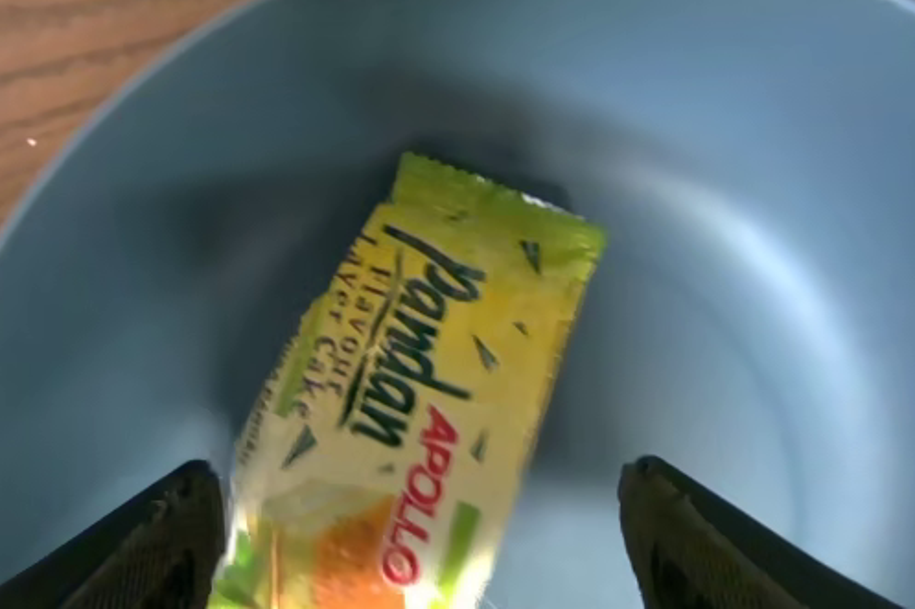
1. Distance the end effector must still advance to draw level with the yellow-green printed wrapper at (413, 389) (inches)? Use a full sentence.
The approach depth from the fingertips to the yellow-green printed wrapper at (413, 389) is about 1.0 inches.
